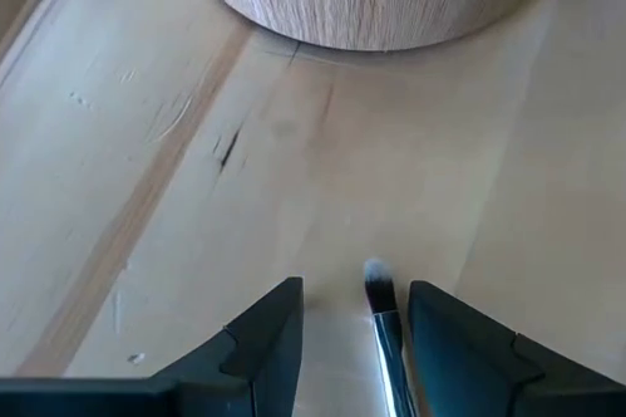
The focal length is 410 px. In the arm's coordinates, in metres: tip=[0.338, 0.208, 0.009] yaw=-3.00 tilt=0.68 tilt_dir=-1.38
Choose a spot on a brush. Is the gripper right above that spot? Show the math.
Brush: at (384, 329)
Spot straight below the gripper: (364, 302)
Gap right in the picture ≈ 0.005 m
Gap up in the picture ≈ -0.007 m
Picture right, in the arm's axes = (cos(yaw), sin(yaw)) = (cos(-3.00), sin(-3.00)) = (-0.990, -0.141)
Picture up, in the arm's axes = (-sin(yaw), cos(yaw)) = (0.141, -0.990)
Move = gap right × picture right + gap up × picture up = 0.005 × (-0.990, -0.141) + (-0.007) × (0.141, -0.990) = (-0.006, 0.006) m
Goal = tip + move = (0.338, 0.208) + (-0.006, 0.006) = (0.332, 0.214) m
Distance to move = √((-0.006)² + 0.006²) = 0.008 m
Lined up (within 0.02 m)? 0.008 < 0.02, so yes
